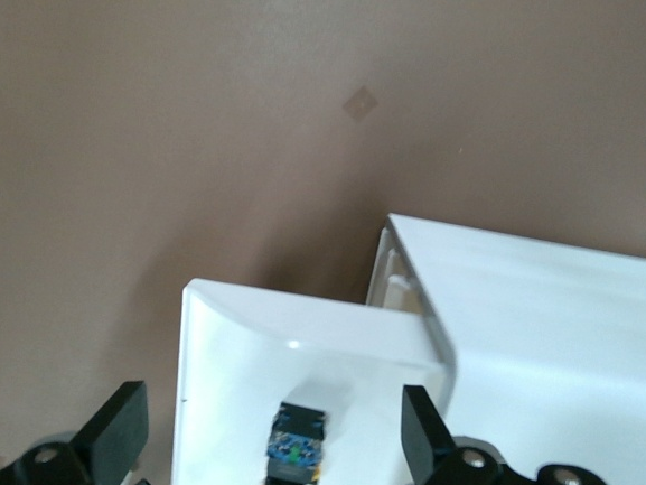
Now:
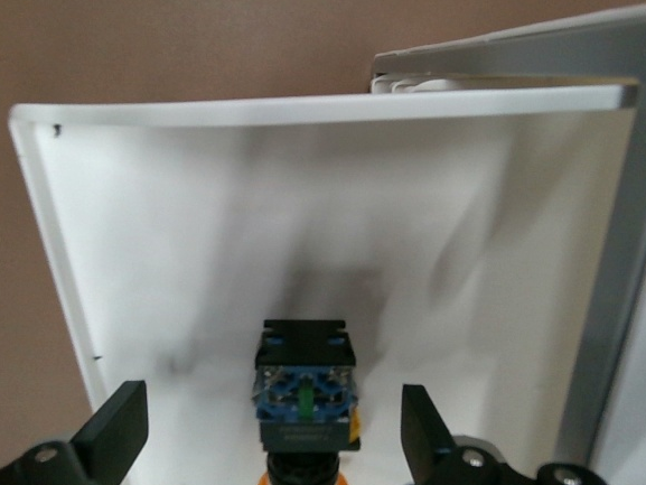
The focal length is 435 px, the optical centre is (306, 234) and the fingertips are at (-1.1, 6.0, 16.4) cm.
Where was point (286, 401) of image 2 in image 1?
[284, 451]
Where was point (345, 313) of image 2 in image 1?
[327, 407]
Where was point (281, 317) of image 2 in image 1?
[291, 402]
